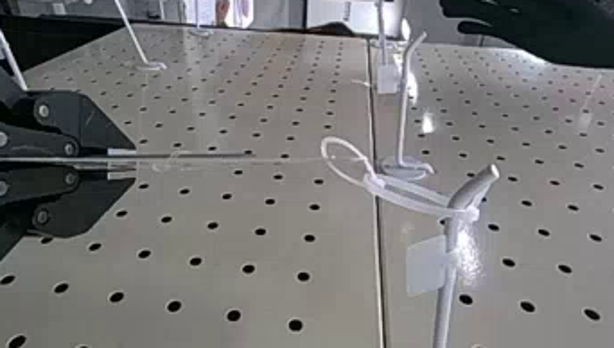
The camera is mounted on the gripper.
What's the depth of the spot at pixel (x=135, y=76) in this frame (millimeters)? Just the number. 431
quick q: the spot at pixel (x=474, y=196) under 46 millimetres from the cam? No
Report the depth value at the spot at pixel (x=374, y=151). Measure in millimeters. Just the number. 320
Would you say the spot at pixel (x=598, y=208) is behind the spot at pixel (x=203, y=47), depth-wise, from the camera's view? No
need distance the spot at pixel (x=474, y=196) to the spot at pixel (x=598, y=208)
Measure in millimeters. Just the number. 214
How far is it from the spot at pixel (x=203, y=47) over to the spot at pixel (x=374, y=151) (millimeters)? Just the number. 337
